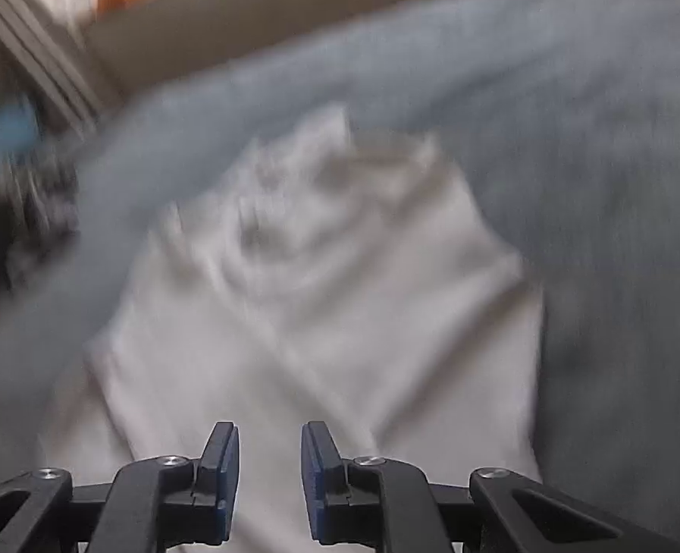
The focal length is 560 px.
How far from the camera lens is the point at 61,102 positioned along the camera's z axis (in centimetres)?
155.9

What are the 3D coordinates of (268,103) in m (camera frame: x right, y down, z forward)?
(-0.097, -0.245, 0.772)

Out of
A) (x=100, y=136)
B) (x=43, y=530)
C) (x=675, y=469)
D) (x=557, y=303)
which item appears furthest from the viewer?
(x=100, y=136)

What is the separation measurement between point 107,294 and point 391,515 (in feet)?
1.848

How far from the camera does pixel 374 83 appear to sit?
0.684m

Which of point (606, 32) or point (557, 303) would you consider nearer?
point (557, 303)

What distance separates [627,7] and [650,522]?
61.4 centimetres

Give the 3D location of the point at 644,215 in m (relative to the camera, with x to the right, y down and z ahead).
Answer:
(0.224, -0.046, 0.370)

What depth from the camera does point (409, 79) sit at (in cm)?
65.5

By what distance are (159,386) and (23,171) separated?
664mm

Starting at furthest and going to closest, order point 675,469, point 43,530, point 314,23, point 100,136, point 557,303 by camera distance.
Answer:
point 314,23, point 100,136, point 557,303, point 675,469, point 43,530

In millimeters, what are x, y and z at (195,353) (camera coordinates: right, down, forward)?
(-117, 62, 445)

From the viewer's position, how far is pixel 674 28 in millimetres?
523

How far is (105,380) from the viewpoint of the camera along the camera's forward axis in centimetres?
46.0

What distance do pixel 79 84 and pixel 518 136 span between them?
5.238ft

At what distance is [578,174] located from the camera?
0.427 m

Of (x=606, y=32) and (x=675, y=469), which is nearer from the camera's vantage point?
(x=675, y=469)

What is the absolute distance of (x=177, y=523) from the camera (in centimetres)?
8.8

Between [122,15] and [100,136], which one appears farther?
[122,15]

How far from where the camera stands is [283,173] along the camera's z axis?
0.575 m

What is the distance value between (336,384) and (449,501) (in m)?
0.281

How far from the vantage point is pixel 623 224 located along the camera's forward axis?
0.372m

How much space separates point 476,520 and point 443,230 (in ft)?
1.143
